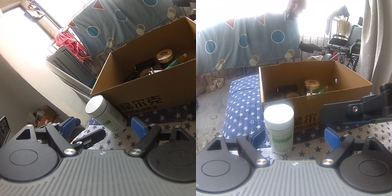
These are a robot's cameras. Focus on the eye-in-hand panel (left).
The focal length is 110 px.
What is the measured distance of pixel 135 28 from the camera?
4.526 ft

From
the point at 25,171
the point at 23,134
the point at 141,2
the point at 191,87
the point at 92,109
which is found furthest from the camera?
the point at 141,2

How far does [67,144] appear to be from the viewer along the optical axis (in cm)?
6.7

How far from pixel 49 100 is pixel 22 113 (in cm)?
55.2

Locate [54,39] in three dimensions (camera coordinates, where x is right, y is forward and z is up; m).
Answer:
(-1.017, 2.188, 1.333)

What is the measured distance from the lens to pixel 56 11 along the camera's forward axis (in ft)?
6.08

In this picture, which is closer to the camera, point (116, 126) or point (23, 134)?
point (23, 134)

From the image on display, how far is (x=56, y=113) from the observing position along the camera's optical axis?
1.21 m

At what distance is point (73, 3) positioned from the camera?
1695mm

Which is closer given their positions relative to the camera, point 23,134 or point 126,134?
point 23,134

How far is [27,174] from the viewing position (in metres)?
0.04

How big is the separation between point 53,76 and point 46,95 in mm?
260

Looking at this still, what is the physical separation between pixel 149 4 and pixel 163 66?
1.50 meters

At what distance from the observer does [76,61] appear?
1.67 meters

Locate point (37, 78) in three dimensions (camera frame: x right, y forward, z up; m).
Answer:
(-0.619, 1.011, 0.198)

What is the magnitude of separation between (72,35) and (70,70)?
3.620 ft

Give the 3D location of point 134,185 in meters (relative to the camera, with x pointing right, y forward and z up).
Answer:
(0.015, 0.035, -0.038)

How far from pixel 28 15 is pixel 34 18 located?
0.15 metres

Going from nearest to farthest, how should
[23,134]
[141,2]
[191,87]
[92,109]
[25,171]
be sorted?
[25,171], [23,134], [191,87], [92,109], [141,2]

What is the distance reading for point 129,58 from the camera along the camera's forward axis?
405mm

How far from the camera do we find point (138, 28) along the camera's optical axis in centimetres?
137.1

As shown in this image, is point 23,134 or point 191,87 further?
point 191,87

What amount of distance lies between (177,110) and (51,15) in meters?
2.86
